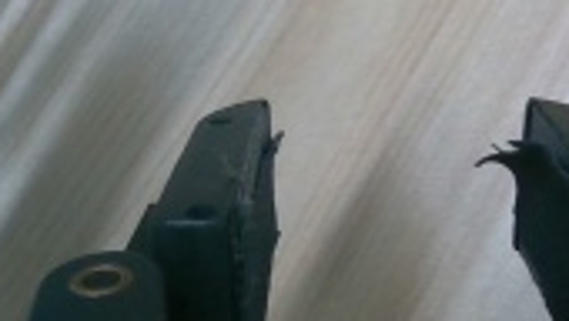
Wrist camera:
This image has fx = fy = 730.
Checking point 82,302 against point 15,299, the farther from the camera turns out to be point 15,299.
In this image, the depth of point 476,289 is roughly 133 mm.
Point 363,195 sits 136 mm from the camera.
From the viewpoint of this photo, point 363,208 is 135 mm away.
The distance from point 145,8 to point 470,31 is 63 mm.
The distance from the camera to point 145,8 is 141 mm.
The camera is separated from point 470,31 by 141 mm.
